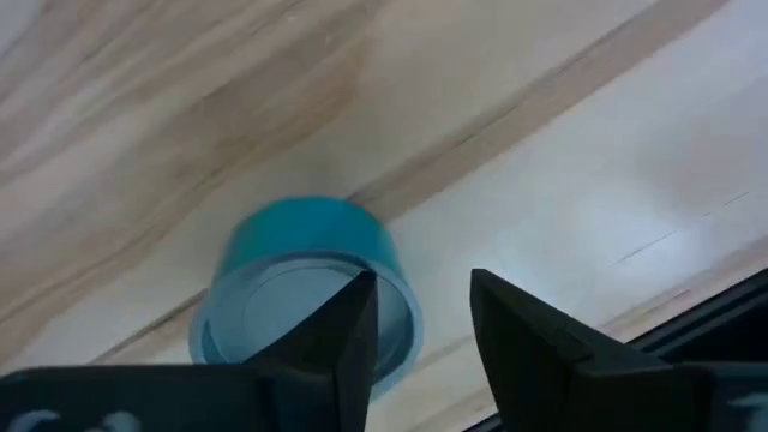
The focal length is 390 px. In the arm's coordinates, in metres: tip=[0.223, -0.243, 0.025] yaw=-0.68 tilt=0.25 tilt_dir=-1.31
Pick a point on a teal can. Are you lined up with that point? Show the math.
Teal can: at (288, 282)
Where the gripper would land: (401, 239)
Offset right in the picture ≈ -0.039 m
Offset up in the picture ≈ -0.008 m
Picture right, in the arm's axes = (cos(yaw), sin(yaw)) = (cos(-0.68), sin(-0.68)) = (0.778, -0.629)
Picture up, in the arm's axes = (-sin(yaw), cos(yaw)) = (0.629, 0.778)
Move = offset right × picture right + offset up × picture up = -0.039 × (0.778, -0.629) + (-0.008) × (0.629, 0.778) = (-0.035, 0.018) m
New position = tip + move = (0.223, -0.243) + (-0.035, 0.018) = (0.188, -0.225) m
Distance to move = √((-0.035)² + 0.018²) = 0.039 m
Lined up (within 0.02 m)? 0.039 ≥ 0.02, so no
